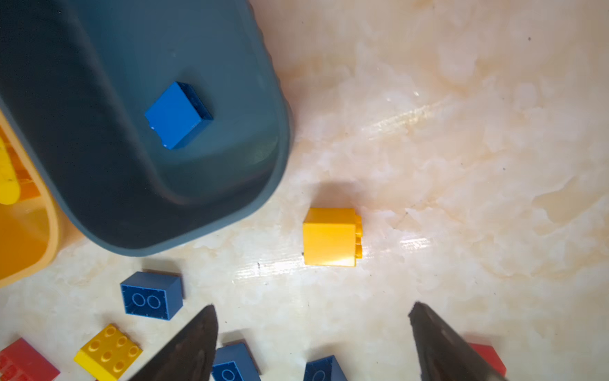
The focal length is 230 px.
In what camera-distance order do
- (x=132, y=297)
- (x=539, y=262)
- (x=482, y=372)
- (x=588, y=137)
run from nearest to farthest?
(x=482, y=372) < (x=588, y=137) < (x=539, y=262) < (x=132, y=297)

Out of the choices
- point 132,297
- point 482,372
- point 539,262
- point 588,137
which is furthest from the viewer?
point 132,297

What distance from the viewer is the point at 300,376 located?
245 millimetres

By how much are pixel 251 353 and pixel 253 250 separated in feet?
0.37

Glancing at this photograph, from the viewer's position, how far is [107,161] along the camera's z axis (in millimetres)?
186

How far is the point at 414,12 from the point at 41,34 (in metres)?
0.26

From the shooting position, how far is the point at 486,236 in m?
0.18

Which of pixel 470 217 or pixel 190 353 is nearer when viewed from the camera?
pixel 190 353

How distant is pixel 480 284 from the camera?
0.19 metres

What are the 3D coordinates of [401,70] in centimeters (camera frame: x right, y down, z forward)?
(6.9, -7.9, 16.0)

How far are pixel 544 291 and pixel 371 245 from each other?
0.458 ft

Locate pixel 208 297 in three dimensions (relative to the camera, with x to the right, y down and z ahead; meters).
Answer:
(-0.097, 0.102, 0.242)

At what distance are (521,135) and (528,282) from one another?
0.363 ft

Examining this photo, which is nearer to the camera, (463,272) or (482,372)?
(482,372)

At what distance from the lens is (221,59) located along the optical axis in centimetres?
17.8

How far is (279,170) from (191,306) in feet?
0.67

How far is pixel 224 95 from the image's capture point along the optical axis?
0.605 feet

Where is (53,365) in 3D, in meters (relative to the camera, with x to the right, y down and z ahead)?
(-0.318, 0.208, 0.313)

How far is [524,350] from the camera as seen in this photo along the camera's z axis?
193 mm

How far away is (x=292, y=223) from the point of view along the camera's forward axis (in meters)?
0.20

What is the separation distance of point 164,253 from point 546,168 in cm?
33.0

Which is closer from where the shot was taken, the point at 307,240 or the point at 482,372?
the point at 482,372

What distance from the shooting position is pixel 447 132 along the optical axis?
0.537 ft
